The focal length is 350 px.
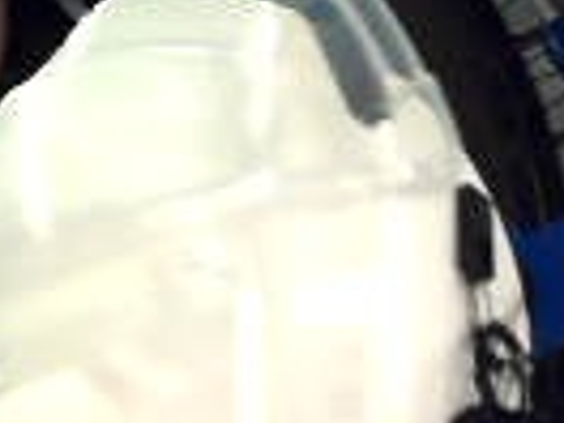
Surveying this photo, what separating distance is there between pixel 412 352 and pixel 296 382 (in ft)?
0.45

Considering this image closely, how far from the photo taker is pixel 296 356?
28.3cm

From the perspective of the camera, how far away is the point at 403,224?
0.38m

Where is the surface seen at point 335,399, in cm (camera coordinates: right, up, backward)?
(5.0, -16.5, -27.9)

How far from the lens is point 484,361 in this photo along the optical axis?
0.35m

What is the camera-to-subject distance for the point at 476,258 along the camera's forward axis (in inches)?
15.64

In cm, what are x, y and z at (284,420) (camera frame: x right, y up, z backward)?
(0.2, -17.3, -25.5)

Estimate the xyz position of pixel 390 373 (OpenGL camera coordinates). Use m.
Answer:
(0.110, -0.155, -0.309)

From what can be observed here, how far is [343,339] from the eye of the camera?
304mm

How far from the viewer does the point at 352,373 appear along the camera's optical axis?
0.29 meters

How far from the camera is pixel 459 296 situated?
0.38m

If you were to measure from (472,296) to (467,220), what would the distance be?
0.10 metres

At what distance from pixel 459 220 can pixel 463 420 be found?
0.25m

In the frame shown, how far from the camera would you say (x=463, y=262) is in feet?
1.30

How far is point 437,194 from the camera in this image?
42.8cm
